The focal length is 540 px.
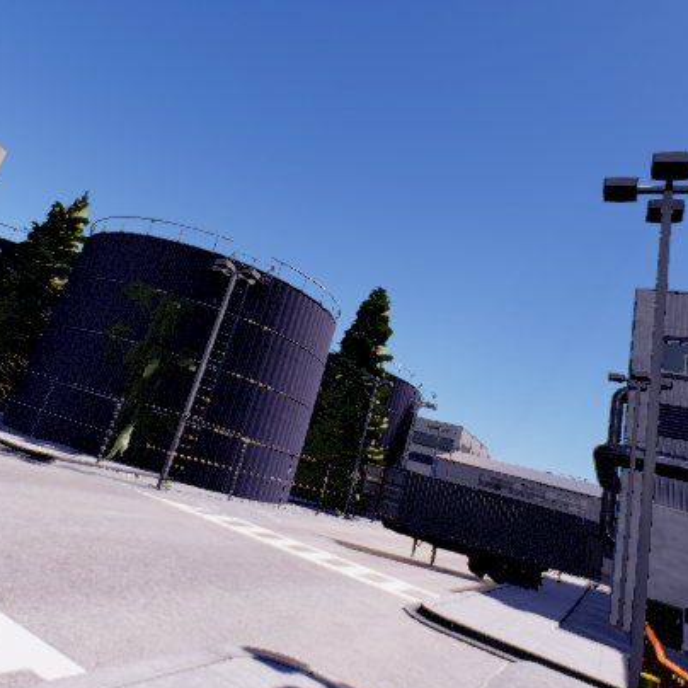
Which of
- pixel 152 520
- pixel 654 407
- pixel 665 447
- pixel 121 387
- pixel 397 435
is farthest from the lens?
pixel 397 435

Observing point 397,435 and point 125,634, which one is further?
point 397,435

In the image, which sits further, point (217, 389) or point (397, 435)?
point (397, 435)

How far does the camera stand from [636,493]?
25.7m

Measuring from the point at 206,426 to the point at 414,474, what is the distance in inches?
439

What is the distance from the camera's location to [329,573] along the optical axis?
1690cm

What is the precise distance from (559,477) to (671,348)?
57.2m

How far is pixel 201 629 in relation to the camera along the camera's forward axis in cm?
859

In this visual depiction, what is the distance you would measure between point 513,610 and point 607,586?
50.9 metres

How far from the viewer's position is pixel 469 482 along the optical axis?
245ft

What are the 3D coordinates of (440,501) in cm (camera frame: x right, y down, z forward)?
(433, 708, 2673)

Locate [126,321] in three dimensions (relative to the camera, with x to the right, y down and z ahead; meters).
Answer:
(-12.04, -1.35, 29.47)

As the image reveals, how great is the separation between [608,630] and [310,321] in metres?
20.7

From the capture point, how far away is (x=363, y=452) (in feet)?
140

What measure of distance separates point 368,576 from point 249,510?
920 cm

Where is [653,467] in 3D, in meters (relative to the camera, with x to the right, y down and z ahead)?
(5.41, 2.09, 10.33)

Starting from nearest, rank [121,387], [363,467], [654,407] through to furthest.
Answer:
[654,407]
[121,387]
[363,467]

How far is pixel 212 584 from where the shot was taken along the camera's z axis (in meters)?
11.3

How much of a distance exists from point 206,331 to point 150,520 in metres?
15.0

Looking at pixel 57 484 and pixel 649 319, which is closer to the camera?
pixel 57 484

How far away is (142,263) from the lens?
30.3 metres

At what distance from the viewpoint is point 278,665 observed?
289 inches

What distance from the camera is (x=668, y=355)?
1063 inches
